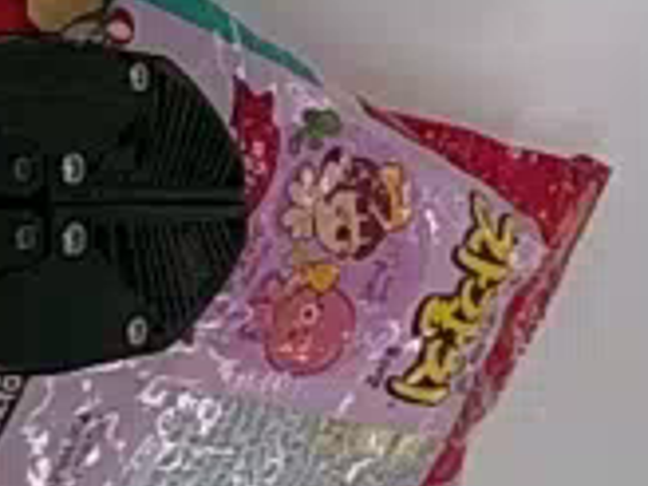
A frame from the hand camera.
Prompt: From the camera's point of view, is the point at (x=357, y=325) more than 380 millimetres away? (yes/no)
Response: No.

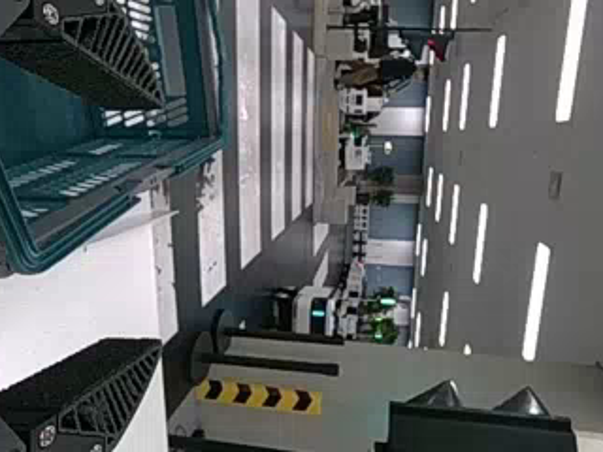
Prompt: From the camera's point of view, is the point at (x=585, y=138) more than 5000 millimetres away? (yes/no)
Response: No.

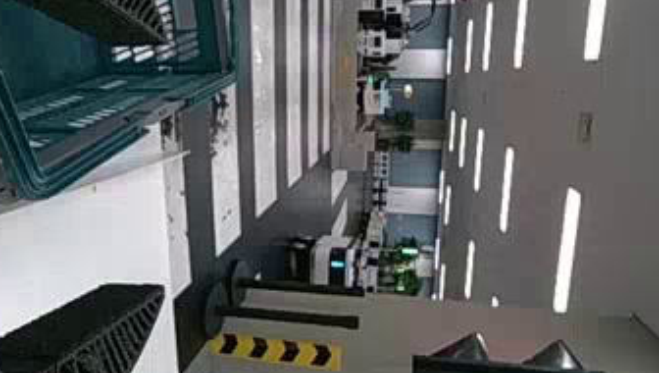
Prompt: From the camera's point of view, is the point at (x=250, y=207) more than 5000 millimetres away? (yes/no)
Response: No.

